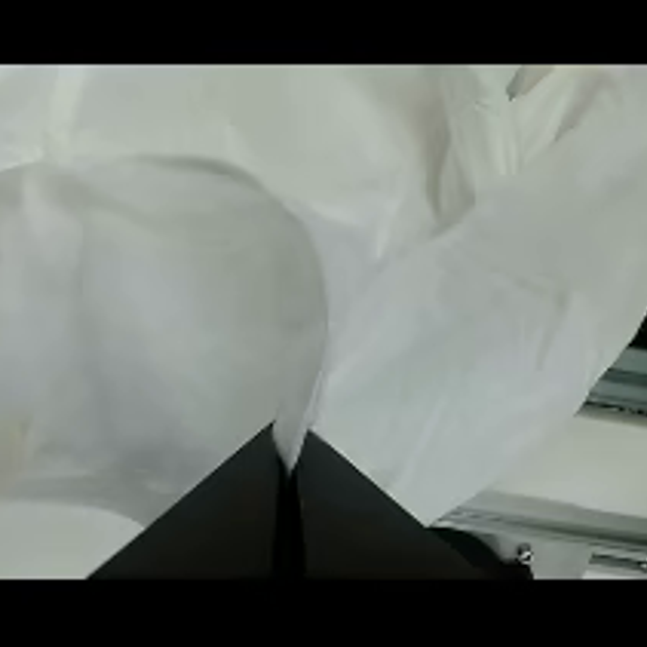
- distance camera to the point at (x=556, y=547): 17 in
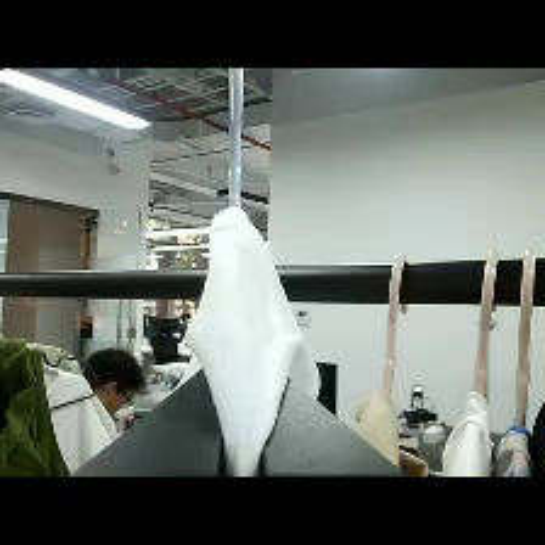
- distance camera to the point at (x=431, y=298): 15 in
